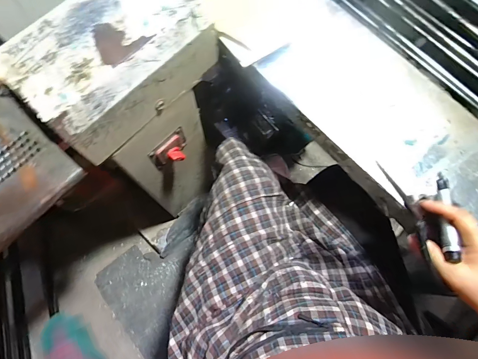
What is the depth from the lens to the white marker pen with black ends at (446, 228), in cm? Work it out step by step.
Edges: (442, 174), (451, 263)
True span across the view ≈ 11.0 cm
Apparent span = √((451 − 442)² + (263 − 174)²) = 89 px
Focal length ≈ 310 px
Depth = focal length × true span ÷ apparent span = 310 × 11.0 ÷ 89 = 38.3 cm
